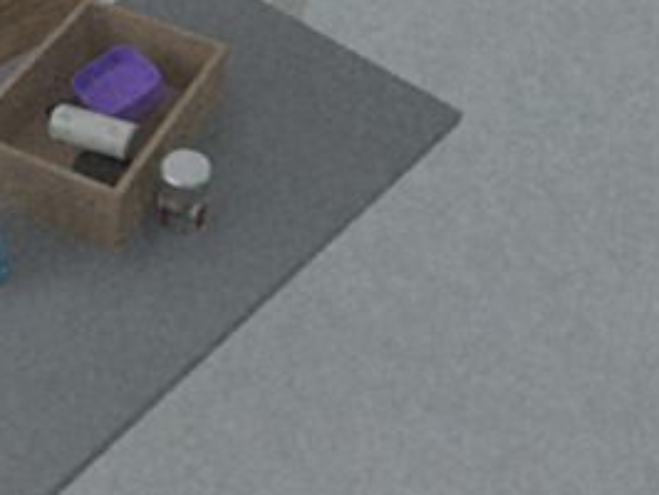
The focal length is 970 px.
How far is the can near column 95, row 132 from the spot at column 330, row 191?
0.38 m
how far away is the spot at column 120, row 189 from the camera in this shot
1.29 m
The spot at column 137, row 211 — depth?
1.39 m
